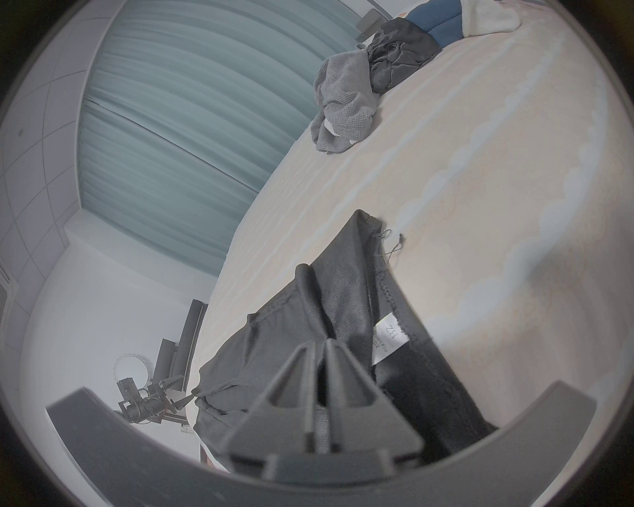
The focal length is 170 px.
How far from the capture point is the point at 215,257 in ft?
6.67

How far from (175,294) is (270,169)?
2.02 meters

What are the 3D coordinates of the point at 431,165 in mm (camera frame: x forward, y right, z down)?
(109, 89, -69)

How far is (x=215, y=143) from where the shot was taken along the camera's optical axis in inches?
44.65

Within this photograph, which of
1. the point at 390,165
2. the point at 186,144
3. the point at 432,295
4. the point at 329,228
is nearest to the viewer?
the point at 432,295

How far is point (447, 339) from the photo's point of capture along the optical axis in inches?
2.52

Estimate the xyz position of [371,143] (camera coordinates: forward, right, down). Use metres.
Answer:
(0.194, 0.072, -0.144)

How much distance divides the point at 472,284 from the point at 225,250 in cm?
224.8

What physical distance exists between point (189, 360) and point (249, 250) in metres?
2.07

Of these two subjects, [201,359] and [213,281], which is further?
[213,281]

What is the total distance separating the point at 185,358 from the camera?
1.52 metres

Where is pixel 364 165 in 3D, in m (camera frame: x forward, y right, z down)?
(0.185, 0.057, -0.104)

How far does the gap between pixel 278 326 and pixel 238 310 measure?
234mm

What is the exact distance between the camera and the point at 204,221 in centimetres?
164.7

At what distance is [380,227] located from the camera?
0.12 metres

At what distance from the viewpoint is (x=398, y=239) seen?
11.2 cm

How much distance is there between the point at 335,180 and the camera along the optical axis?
0.757 ft

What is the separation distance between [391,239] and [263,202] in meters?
0.75

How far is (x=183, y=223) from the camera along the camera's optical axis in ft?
5.35

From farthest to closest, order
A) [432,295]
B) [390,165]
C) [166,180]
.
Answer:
[166,180], [390,165], [432,295]

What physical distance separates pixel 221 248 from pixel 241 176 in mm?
959

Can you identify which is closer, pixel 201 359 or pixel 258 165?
pixel 201 359

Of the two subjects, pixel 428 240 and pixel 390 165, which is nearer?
pixel 428 240
